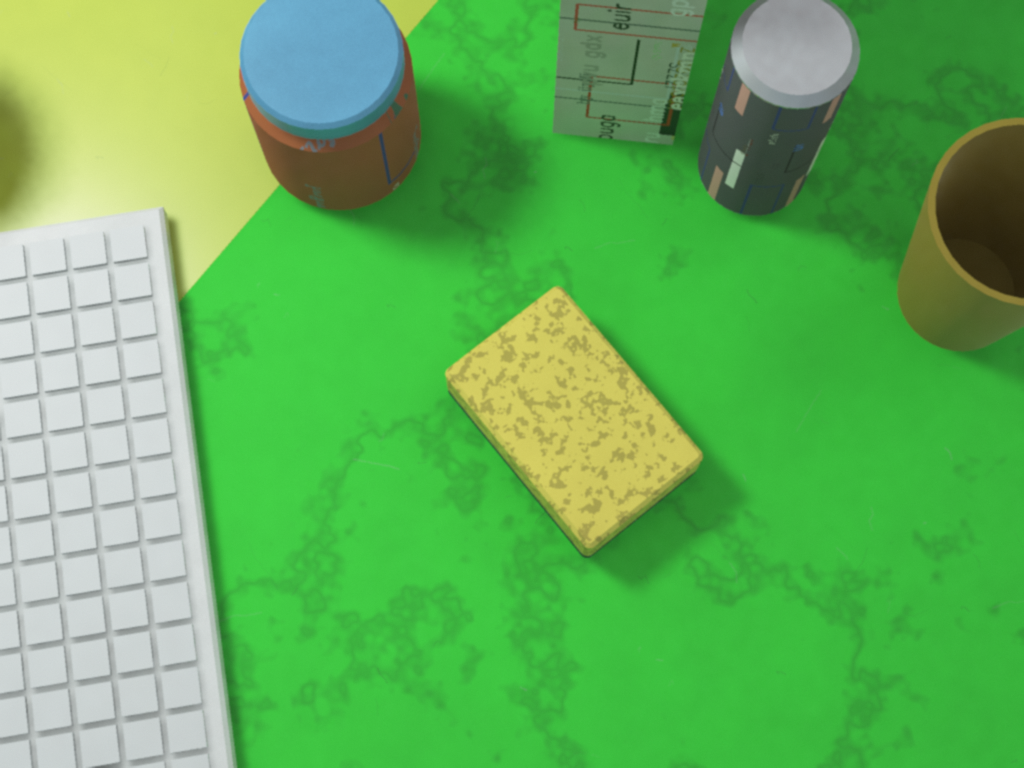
The depth of the can at (776, 102) is 678 millimeters.
Straight-line distance, the can at (776, 102) to the jar at (331, 99): 189 millimeters.
The depth of the point at (374, 206) is 805 millimeters.
The distance between the lens and the cup at (975, 241) is 796 millimeters.
The point at (5, 351) lies at a distance from the sponge at (572, 421) of about 264 millimeters.
